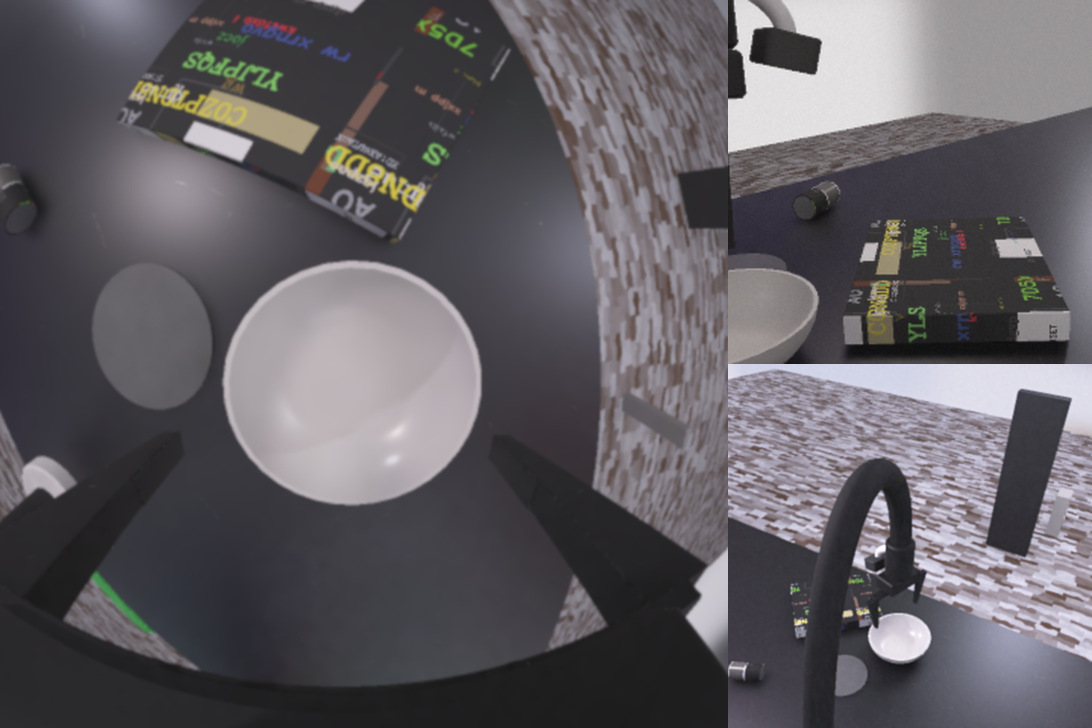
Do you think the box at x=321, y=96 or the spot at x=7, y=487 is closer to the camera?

box at x=321, y=96

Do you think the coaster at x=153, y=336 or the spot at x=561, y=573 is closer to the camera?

coaster at x=153, y=336

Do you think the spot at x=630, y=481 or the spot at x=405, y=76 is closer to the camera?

spot at x=405, y=76

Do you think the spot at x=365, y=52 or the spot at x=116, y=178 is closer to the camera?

spot at x=365, y=52

